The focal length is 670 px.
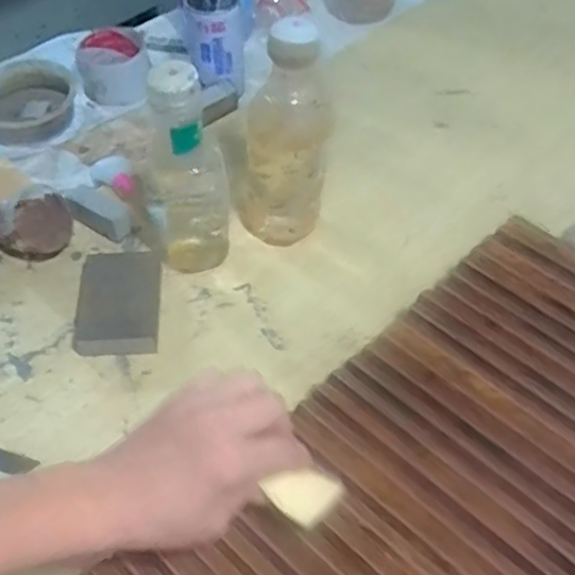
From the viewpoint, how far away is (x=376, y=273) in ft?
2.090

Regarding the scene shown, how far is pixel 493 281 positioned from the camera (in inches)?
22.38

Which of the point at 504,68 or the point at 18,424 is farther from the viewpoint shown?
the point at 504,68

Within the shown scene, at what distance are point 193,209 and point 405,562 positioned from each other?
0.340m

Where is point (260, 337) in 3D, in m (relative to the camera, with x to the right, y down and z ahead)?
(-0.024, 0.045, 0.607)

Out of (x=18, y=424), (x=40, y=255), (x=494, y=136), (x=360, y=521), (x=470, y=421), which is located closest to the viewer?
(x=360, y=521)

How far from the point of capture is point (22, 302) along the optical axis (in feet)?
2.032

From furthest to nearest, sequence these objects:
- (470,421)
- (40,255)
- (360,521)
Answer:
1. (40,255)
2. (470,421)
3. (360,521)

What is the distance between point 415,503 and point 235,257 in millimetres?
302

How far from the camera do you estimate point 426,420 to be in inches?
19.38

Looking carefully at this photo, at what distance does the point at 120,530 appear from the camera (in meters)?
0.342

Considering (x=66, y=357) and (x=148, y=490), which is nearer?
(x=148, y=490)

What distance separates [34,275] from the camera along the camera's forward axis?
2.113 ft

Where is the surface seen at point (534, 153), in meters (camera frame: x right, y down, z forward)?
(0.255, -0.138, 0.732)

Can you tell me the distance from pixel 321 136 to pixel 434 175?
0.177 meters

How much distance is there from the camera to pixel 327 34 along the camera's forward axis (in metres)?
0.906

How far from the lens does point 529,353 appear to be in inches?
20.75

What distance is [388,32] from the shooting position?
0.870 meters

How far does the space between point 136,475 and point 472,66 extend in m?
0.657

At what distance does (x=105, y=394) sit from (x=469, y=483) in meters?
0.297

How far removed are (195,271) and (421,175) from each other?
10.06 inches

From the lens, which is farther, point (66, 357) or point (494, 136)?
point (494, 136)

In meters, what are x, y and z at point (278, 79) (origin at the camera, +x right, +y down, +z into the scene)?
(-0.008, -0.165, 0.550)
